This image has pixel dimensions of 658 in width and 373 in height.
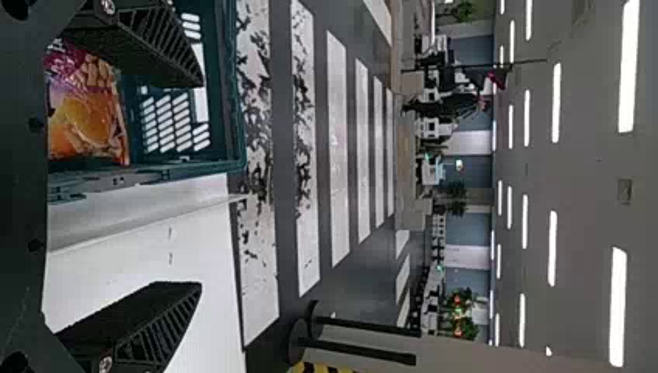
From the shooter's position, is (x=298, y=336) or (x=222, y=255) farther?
(x=298, y=336)

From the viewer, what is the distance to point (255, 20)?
199.9 centimetres

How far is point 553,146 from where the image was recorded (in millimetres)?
5589

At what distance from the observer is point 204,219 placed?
1.778 feet

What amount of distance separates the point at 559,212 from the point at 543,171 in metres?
1.155

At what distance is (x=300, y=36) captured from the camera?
2.572 m

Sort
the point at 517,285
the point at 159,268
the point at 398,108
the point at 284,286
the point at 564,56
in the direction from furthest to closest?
the point at 517,285, the point at 398,108, the point at 564,56, the point at 284,286, the point at 159,268

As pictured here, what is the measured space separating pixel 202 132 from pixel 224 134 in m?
0.035

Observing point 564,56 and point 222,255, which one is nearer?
point 222,255

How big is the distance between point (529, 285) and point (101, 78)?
8417 mm

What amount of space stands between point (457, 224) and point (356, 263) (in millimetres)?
10368

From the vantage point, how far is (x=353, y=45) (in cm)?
387.9

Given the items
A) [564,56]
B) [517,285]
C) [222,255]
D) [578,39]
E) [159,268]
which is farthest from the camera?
[517,285]

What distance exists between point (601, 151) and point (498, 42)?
30.058 feet

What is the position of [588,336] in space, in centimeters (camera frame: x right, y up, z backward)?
(318.0, -185.7, -408.1)

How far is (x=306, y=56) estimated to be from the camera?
8.779ft

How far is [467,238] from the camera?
43.072 feet

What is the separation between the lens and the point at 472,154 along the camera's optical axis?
504.83 inches

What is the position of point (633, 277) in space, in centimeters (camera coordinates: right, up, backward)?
(280.1, -85.1, -306.7)

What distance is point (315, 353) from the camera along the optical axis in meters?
2.586

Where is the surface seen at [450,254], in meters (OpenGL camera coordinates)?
(4.840, -2.757, -13.370)

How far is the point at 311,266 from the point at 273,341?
27.57 inches
